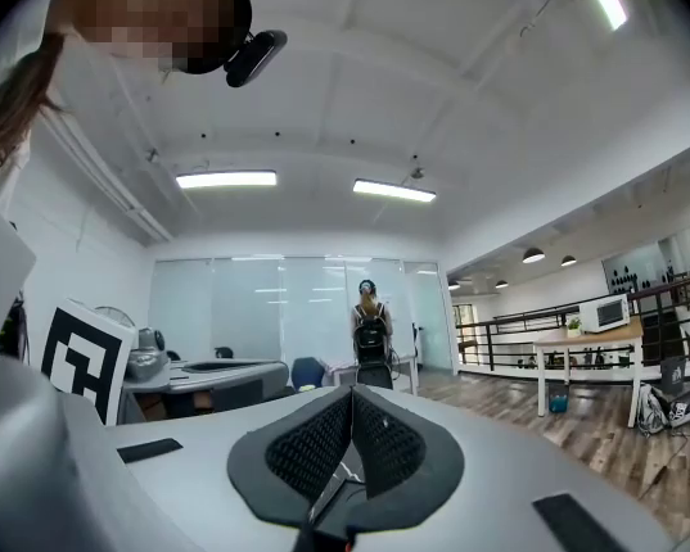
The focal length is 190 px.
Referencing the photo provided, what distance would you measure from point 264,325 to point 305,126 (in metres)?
2.89

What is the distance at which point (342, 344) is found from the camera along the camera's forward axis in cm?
294.5

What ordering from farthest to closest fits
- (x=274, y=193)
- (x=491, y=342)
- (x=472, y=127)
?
(x=274, y=193) > (x=491, y=342) > (x=472, y=127)

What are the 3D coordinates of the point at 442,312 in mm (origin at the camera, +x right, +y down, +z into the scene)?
(1960, 716, 3592)

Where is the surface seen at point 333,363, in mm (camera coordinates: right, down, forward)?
(-141, 1038, 2153)

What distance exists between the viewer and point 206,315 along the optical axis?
8.367 feet

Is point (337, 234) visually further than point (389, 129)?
Yes

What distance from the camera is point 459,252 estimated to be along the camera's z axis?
11.428 feet

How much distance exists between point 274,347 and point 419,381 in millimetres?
2685

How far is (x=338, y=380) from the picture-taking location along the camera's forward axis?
182.2 cm

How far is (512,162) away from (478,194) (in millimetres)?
821

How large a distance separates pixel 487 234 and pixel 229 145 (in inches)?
165.56

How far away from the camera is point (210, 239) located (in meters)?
2.90

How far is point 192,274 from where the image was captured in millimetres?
2677

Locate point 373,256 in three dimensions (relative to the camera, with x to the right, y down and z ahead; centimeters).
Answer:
(51.3, -36.6, 350.8)

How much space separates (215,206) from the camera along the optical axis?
3070mm

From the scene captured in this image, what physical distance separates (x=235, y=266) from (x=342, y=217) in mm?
2051

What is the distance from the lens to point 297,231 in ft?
10.84

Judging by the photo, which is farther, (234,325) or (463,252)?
(463,252)

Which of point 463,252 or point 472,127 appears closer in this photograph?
point 472,127

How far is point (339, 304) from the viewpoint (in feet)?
10.24

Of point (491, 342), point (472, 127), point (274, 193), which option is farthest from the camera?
point (274, 193)

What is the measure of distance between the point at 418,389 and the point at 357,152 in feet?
12.72
